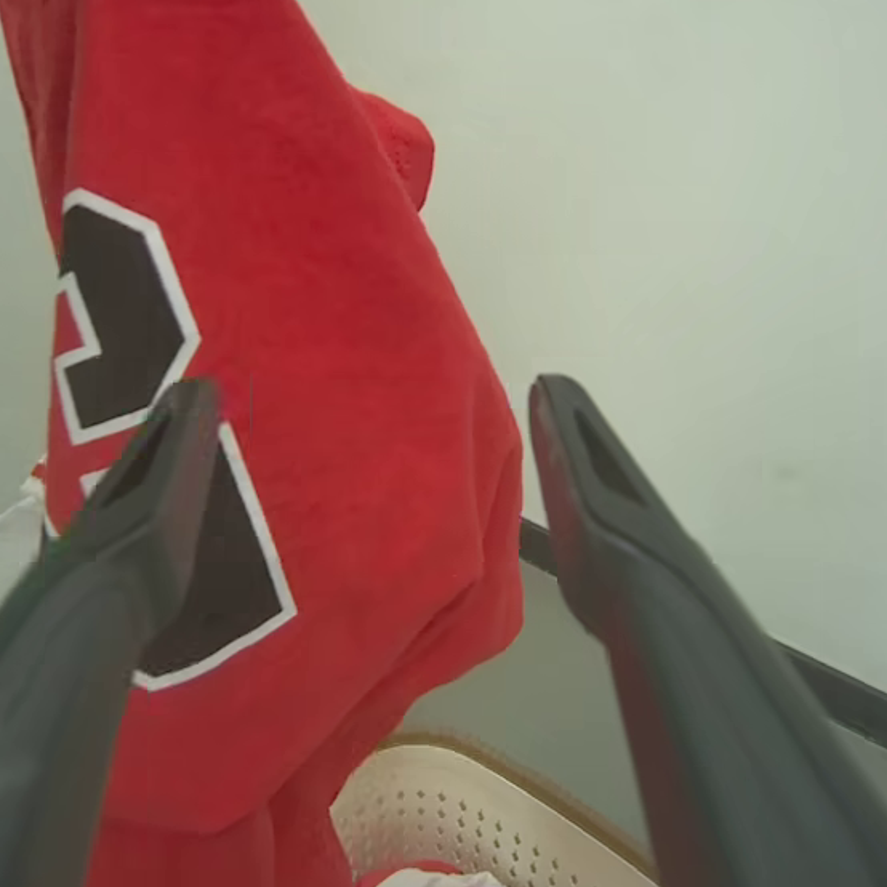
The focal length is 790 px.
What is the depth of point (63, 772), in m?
0.065
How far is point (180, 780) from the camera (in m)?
0.148
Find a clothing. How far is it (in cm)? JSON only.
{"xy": [229, 172], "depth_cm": 14.5}
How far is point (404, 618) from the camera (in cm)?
17.5
